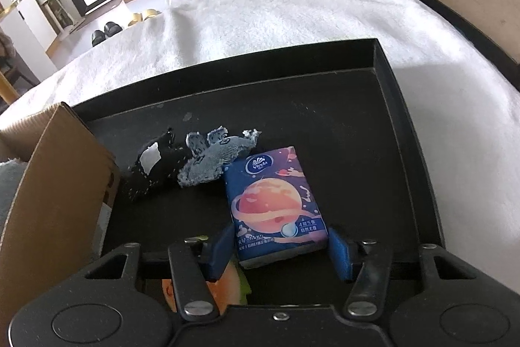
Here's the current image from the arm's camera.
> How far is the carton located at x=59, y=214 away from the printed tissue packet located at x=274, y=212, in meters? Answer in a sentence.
The Euclidean distance from the carton located at x=59, y=214 to the printed tissue packet located at x=274, y=212 measures 0.151 m.
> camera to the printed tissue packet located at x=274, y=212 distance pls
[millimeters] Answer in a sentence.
The distance between the lens and the printed tissue packet located at x=274, y=212 is 136 mm.
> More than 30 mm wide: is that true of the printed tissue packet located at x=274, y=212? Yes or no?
yes
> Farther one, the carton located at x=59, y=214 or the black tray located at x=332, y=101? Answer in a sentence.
In this photo, of the carton located at x=59, y=214 and the black tray located at x=332, y=101, the more distant one is the black tray.
